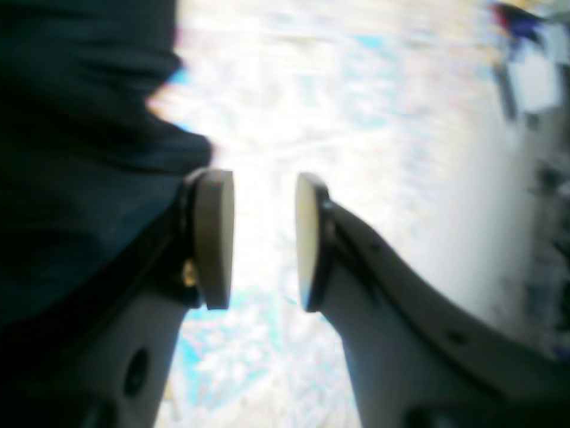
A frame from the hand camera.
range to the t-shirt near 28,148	0.134m
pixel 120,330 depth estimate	0.058m
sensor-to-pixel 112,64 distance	0.152m
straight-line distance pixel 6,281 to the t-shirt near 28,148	0.062m
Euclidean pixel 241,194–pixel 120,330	0.175m
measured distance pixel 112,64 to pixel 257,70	0.102m
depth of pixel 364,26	0.301m
